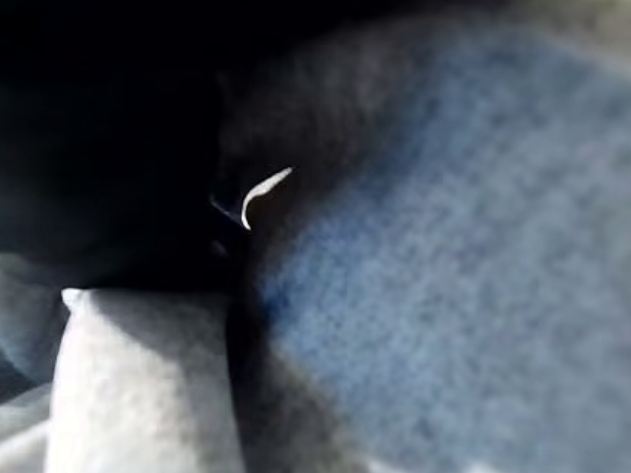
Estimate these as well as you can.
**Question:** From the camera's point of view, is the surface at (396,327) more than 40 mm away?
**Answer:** Yes.

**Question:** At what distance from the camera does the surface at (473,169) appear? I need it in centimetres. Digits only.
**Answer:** 5.9

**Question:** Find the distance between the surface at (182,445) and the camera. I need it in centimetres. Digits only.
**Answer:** 6.9

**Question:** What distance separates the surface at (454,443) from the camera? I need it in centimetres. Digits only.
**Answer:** 6.0

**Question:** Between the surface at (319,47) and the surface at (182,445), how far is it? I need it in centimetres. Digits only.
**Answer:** 6.3

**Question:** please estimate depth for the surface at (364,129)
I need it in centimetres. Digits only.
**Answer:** 7.5

